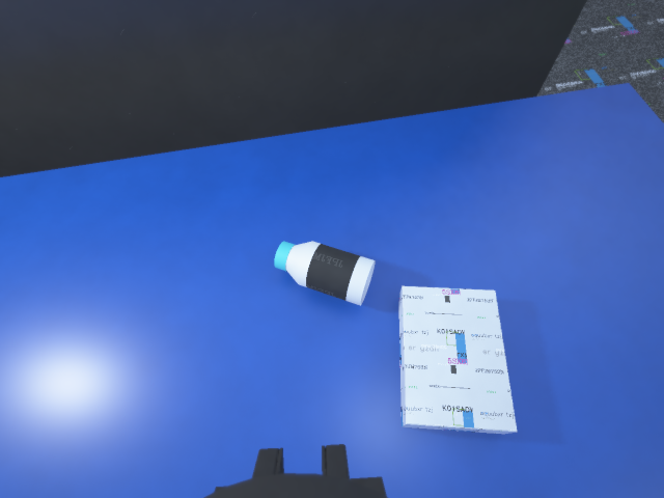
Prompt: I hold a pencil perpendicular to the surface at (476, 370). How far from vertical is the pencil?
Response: 0°

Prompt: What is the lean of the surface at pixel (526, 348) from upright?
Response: 90°

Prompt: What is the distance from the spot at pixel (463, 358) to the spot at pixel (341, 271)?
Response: 5.4 in

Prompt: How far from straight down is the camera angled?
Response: 29°

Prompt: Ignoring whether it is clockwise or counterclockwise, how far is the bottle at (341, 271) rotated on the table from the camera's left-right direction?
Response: 21°

